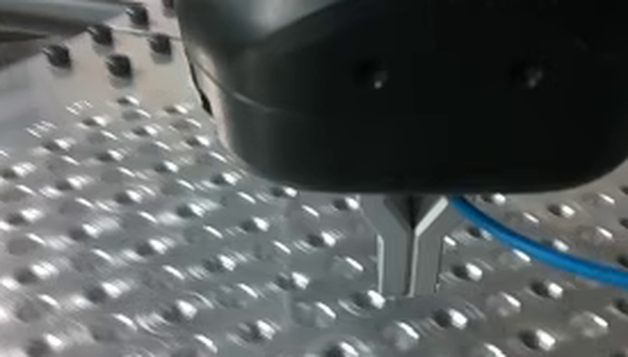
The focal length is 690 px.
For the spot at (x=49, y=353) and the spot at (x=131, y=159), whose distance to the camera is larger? The spot at (x=131, y=159)
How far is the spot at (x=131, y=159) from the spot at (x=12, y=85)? About 8.2 centimeters
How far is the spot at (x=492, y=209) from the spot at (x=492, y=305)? About 4.5 centimeters
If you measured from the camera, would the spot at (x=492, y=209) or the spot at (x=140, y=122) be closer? The spot at (x=492, y=209)
